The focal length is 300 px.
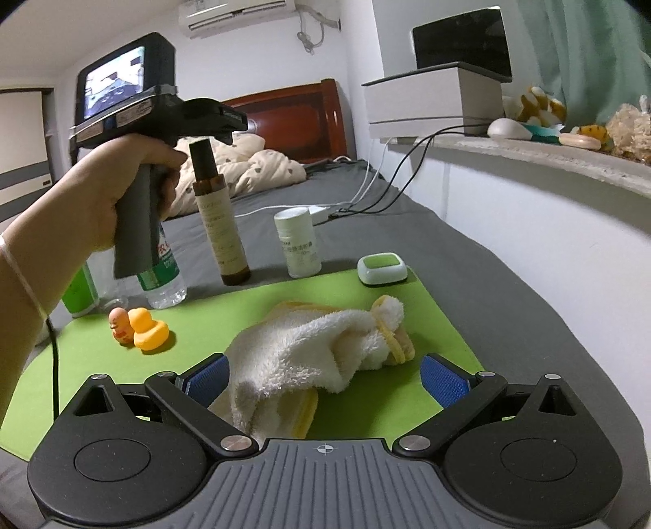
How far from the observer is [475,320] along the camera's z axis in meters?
0.247

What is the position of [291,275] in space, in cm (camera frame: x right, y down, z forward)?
(-4.4, -0.8, 39.4)

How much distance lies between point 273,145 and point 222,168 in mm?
907

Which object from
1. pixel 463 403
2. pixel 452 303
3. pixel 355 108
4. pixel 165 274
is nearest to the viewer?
pixel 463 403

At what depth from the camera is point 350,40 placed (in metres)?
1.250

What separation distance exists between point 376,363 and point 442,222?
371mm

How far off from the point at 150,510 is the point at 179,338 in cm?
30.1

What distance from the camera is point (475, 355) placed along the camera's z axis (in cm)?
21.0

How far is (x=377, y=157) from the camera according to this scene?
117.2 centimetres

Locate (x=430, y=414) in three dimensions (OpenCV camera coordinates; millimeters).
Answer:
(66, 84, 172)

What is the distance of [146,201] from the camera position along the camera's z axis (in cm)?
16.8

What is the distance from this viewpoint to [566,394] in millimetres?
65

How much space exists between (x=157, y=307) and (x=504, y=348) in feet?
1.346

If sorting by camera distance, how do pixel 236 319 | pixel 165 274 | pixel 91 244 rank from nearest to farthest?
pixel 91 244 → pixel 236 319 → pixel 165 274

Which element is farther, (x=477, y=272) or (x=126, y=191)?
(x=477, y=272)

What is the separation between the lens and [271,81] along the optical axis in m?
1.720

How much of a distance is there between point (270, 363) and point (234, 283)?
272mm

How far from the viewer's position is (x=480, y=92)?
0.439 meters

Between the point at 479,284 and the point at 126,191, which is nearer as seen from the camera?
the point at 126,191

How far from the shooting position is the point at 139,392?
79 mm

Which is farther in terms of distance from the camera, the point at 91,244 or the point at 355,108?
the point at 355,108

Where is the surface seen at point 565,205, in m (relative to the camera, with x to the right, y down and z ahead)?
(0.222, -0.070, 0.210)

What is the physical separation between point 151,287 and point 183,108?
10.47 inches
